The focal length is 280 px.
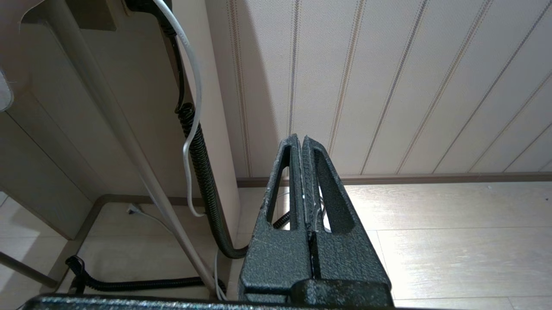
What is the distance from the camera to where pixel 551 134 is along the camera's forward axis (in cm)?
80.2

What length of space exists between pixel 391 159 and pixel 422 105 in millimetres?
237

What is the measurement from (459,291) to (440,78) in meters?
0.578

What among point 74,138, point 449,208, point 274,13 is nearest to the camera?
point 274,13

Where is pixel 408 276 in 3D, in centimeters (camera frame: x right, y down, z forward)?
(37.2, 34.3, 77.5)

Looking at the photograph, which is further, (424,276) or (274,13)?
(424,276)

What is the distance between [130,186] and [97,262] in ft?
0.793

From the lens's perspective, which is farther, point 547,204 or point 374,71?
point 547,204

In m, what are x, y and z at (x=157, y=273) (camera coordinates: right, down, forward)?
(-0.337, 0.336, 0.781)

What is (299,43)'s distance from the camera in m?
0.579

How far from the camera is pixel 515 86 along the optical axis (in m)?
0.664

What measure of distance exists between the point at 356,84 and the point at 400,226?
1.580ft

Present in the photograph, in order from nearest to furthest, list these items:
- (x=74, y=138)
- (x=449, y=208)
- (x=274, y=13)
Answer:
(x=274, y=13) → (x=74, y=138) → (x=449, y=208)

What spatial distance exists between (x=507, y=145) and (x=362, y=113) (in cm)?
50.0

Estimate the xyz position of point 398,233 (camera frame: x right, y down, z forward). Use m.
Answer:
(0.375, 0.242, 0.846)

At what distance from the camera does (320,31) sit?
55.8 cm

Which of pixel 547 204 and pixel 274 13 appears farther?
pixel 547 204

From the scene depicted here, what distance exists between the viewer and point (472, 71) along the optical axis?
629 mm

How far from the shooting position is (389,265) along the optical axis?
79.0 centimetres

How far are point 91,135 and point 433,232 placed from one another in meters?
1.004

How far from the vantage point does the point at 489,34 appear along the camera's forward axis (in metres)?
0.559

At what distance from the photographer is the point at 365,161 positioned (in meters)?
0.903

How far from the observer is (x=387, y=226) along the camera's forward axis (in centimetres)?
86.1
